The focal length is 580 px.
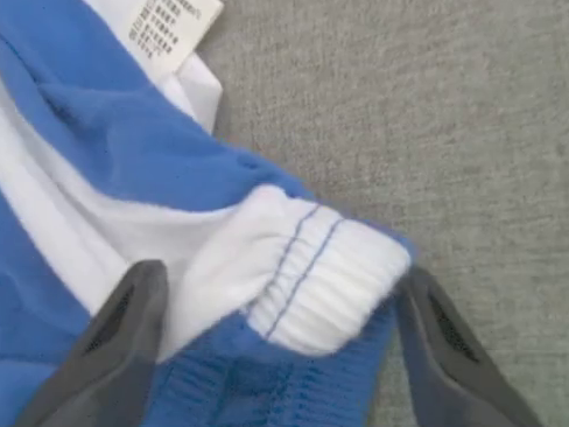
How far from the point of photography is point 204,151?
0.422 feet

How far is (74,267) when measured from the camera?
12.8 centimetres

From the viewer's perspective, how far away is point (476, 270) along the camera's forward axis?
10.7cm

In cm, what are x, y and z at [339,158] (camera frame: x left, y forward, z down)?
(-1.2, 12.5, -1.2)

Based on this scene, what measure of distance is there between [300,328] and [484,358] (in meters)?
0.03

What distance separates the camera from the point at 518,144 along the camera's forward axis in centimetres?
10.8

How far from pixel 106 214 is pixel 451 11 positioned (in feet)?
0.28

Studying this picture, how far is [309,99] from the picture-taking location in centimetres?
13.2

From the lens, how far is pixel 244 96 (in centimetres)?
14.2

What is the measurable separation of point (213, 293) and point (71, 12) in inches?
4.49

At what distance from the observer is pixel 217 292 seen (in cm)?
9.9

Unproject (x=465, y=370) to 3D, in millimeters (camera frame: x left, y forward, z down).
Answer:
(-25, 82, 22)

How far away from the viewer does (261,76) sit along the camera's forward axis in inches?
5.52

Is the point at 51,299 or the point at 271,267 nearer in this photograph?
the point at 271,267

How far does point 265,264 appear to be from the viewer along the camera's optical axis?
0.317 feet

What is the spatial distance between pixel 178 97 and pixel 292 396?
3.08 inches

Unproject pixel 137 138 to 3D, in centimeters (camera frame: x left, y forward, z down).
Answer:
(3.4, 13.5, -1.8)

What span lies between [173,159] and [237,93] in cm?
2.6

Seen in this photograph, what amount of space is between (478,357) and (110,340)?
2.12 inches
